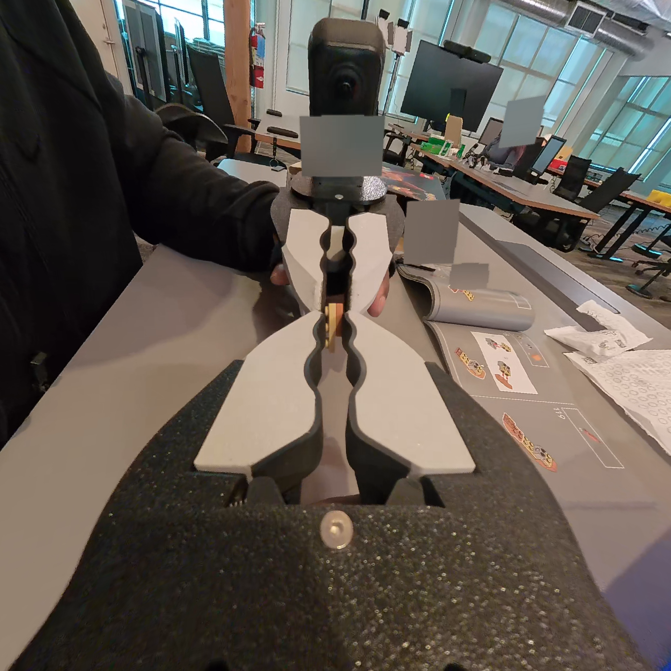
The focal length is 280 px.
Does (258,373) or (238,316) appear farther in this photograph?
(238,316)

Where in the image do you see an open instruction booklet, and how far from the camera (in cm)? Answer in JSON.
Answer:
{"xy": [508, 363], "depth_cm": 28.9}

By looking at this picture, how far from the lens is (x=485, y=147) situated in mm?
3179

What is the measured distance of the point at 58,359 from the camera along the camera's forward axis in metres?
0.196

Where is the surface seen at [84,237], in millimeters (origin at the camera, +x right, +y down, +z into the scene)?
(-200, -78, 223)

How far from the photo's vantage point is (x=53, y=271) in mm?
191

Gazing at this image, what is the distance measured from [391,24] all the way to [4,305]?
212.51 inches

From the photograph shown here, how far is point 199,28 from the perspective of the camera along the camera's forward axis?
4.254 metres

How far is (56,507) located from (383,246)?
0.223 metres

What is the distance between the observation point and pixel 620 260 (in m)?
3.953

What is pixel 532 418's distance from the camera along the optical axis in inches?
9.63

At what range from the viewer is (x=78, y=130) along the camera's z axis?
0.740 feet

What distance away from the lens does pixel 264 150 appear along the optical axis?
3081mm

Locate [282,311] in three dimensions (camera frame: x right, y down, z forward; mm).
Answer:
(-54, -25, 289)

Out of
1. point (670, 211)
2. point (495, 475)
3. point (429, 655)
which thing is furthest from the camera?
point (670, 211)

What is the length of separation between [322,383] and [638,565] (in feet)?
0.753

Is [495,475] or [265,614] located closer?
[265,614]

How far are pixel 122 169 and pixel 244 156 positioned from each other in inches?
85.75
